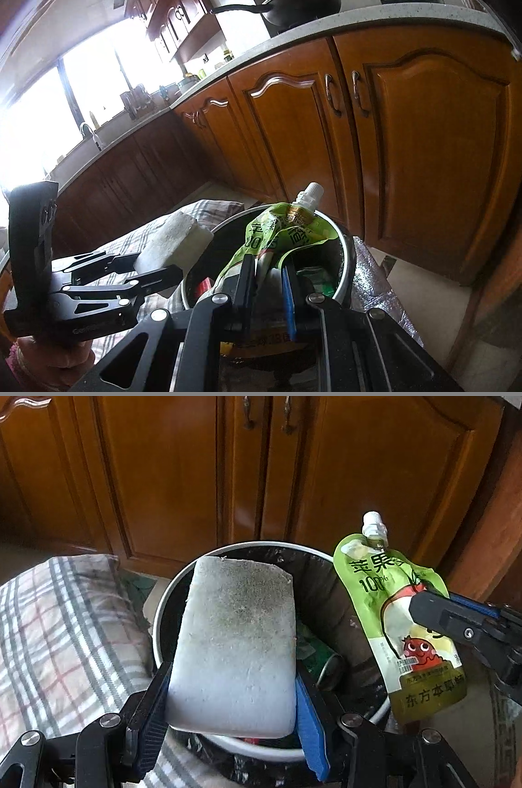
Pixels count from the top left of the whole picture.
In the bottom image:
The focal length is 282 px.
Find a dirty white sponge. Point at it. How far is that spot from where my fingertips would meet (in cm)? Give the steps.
Where the fingertips would meet: pixel (229, 669), depth ≈ 13.1 cm
Dirty white sponge: pixel (238, 642), depth ≈ 11.0 cm
Ahead = object depth − fingertip depth = 11.0 − 13.1 = -2.1 cm
Right of the fingertips ≈ 0.4 cm
Down from the fingertips ≈ -1.6 cm
Straight-line distance = √(ahead² + right² + down²) = √((-2.1)² + 0.4² + (-1.6)²) = 2.7 cm
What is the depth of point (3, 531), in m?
0.949
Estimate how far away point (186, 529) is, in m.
0.698
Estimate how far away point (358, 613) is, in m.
0.144
